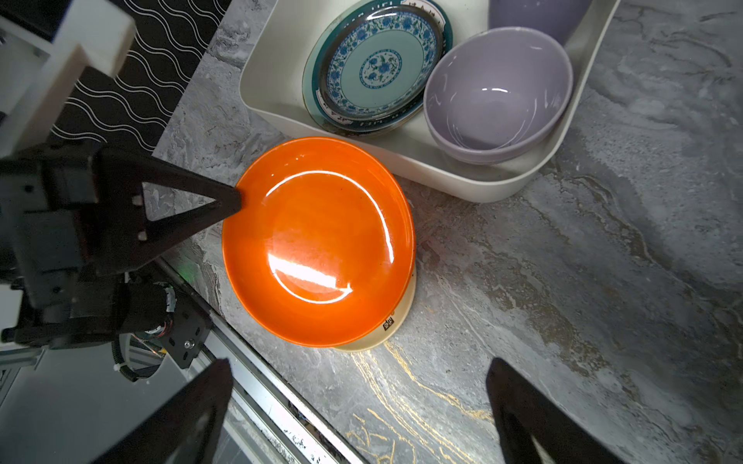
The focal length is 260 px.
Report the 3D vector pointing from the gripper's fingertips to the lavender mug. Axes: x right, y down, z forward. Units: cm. [16.6, -21.5, 12.5]
